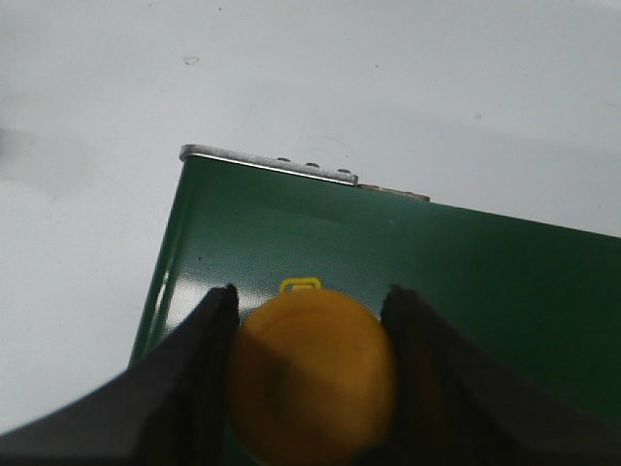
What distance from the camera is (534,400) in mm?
76

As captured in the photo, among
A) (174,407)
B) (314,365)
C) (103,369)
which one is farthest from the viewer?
(103,369)

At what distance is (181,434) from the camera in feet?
0.266

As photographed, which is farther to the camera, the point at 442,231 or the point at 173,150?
the point at 173,150

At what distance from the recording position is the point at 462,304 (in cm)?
19.9

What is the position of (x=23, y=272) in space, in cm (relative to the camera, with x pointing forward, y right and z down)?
(26.2, -15.7, 3.3)

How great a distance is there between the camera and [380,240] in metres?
0.204

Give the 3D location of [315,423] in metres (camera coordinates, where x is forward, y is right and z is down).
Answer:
(0.107, 0.001, 0.048)

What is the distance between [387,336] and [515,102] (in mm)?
231

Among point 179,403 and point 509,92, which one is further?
point 509,92

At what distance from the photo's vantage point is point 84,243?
267 millimetres

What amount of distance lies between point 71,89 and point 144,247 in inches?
4.26

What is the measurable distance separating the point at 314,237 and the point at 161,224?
11.0cm

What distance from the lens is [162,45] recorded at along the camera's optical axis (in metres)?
0.299

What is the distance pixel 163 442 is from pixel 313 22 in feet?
0.928

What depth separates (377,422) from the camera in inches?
4.27

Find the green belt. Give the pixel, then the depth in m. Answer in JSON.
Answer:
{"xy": [504, 291], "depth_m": 0.201}

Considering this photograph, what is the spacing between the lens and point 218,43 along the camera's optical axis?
0.986ft
